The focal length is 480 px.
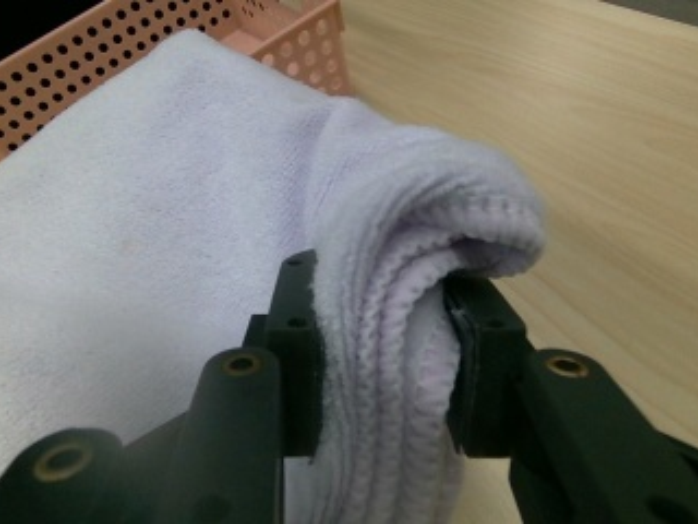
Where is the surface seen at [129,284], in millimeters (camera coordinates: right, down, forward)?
(-71, 7, 151)

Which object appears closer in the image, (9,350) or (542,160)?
(9,350)

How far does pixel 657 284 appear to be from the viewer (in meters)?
0.24

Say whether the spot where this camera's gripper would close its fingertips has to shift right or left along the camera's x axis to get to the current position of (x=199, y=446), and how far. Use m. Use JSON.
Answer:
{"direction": "left", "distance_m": 0.022}

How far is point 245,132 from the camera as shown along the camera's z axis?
0.544 feet

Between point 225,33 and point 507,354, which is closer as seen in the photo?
point 507,354

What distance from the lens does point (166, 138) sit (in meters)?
0.17

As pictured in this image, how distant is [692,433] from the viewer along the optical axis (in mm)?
202

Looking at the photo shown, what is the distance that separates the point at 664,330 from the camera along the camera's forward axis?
0.23 metres

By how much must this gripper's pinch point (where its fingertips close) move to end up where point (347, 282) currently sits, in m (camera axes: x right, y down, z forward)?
(-0.005, -0.003, -0.032)

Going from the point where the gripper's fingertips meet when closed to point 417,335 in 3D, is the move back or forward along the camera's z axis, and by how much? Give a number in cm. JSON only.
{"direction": "back", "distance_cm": 2.7}

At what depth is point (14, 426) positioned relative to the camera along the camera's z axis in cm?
10.8

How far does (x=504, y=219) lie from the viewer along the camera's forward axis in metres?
0.08

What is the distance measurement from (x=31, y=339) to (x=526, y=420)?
0.12m

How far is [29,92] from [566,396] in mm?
497

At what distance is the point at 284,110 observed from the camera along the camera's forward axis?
6.47 inches

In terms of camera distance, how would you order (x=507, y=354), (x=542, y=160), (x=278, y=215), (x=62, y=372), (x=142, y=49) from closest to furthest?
(x=507, y=354) → (x=62, y=372) → (x=278, y=215) → (x=542, y=160) → (x=142, y=49)

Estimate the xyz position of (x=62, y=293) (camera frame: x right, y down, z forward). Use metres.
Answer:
(-0.090, 0.010, 0.145)

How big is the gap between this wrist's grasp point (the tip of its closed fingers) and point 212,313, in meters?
0.06

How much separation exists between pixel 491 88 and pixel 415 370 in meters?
0.32

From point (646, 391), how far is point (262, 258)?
0.602ft

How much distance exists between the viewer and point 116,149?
0.17m

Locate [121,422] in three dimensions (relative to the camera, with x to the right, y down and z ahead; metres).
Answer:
(-0.058, 0.041, 0.117)

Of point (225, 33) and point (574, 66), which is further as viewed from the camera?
point (225, 33)

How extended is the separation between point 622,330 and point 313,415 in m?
0.20

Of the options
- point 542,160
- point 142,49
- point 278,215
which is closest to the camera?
point 278,215

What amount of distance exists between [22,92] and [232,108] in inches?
13.65
